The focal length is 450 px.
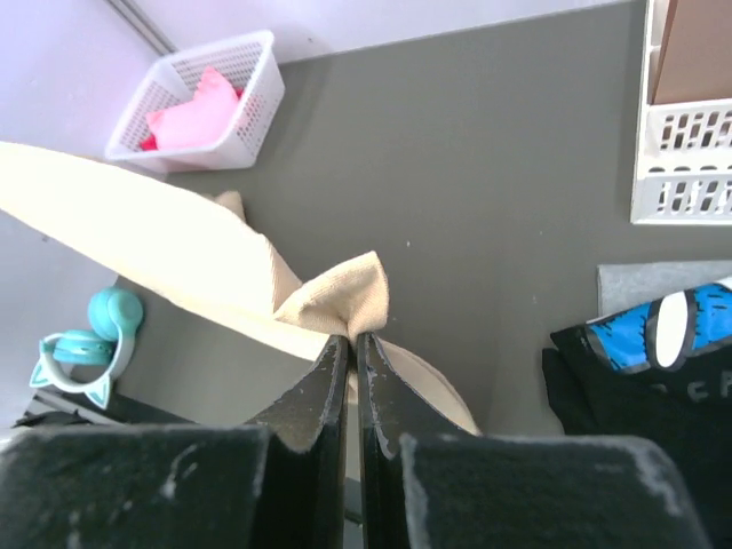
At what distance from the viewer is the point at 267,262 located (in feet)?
0.49

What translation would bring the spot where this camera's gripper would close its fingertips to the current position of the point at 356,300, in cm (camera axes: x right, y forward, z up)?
(0.1, -0.8, 1.3)

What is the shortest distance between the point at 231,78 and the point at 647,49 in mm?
738

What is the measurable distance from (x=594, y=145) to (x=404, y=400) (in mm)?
570

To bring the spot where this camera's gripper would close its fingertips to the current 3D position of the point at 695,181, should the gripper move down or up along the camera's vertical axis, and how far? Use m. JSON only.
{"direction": "up", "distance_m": 0.111}

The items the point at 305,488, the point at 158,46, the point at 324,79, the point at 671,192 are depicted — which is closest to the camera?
the point at 305,488

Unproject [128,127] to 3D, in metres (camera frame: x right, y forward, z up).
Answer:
(-0.483, 0.903, 0.307)

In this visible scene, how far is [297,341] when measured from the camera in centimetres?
14.9

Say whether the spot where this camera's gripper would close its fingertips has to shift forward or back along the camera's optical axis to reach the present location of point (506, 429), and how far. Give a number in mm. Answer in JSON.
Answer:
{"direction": "forward", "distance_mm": 313}

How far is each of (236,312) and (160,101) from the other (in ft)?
3.21

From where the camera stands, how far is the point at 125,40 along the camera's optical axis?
89.7 cm

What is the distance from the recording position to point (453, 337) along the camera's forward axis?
20.67 inches

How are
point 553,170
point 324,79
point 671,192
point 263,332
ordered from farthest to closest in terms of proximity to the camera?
point 324,79, point 553,170, point 671,192, point 263,332

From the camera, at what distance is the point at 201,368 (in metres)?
0.67

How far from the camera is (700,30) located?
0.36 meters

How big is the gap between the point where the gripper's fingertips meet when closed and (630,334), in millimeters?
354

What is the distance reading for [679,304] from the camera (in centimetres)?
39.2

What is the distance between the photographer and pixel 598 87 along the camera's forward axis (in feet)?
1.91

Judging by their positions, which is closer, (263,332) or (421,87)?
(263,332)

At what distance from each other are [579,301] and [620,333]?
0.08 meters

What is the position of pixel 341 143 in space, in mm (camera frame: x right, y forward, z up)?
(-41, 744, 224)

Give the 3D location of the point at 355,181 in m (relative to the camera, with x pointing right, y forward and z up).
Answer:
(-0.017, 0.695, 0.150)

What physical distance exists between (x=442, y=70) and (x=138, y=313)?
2.119ft

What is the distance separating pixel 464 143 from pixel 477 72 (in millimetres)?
135

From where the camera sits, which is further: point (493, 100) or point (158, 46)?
point (158, 46)

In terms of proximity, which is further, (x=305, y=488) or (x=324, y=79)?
(x=324, y=79)

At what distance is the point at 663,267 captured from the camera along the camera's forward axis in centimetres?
44.2
